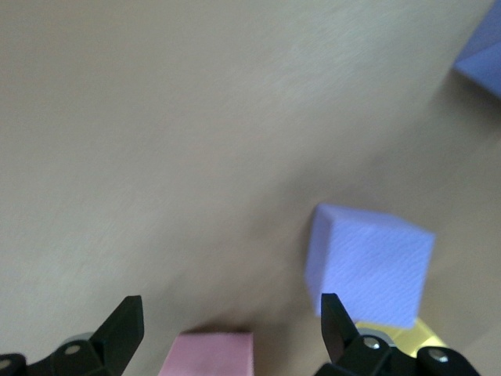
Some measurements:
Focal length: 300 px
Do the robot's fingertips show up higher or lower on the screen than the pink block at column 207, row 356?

Higher.

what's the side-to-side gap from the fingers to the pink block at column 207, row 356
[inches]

0.9 to the left

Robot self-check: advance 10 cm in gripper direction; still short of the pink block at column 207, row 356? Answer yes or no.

No.

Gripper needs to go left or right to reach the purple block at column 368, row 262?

right

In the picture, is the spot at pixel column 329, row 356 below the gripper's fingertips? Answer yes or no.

Yes.

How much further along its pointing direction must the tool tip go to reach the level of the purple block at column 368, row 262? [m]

0.018

